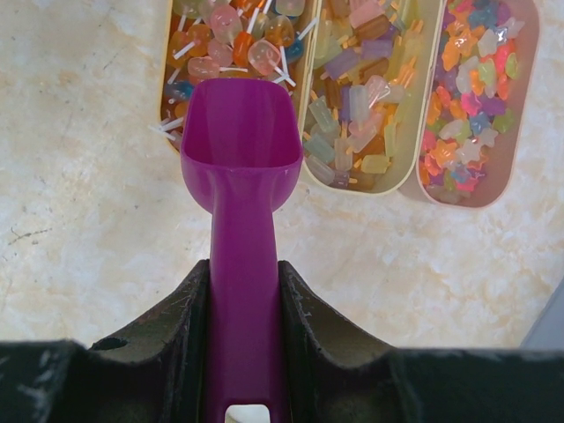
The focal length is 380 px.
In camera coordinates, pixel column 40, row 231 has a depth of 27.3 cm.
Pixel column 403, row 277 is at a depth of 37.8 cm.
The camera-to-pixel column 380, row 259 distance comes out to 36.7 cm.
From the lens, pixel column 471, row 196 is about 36.0 cm away.
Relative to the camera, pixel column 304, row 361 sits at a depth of 7.2 cm.
